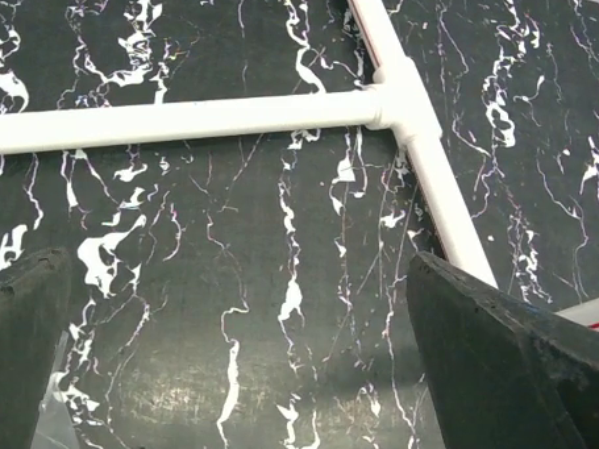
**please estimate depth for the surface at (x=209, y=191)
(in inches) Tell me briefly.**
Close to 15.2 inches.

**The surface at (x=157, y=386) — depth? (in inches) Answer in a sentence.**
It's roughly 13.0 inches from the lens.

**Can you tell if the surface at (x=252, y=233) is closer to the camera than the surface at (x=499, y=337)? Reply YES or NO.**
NO

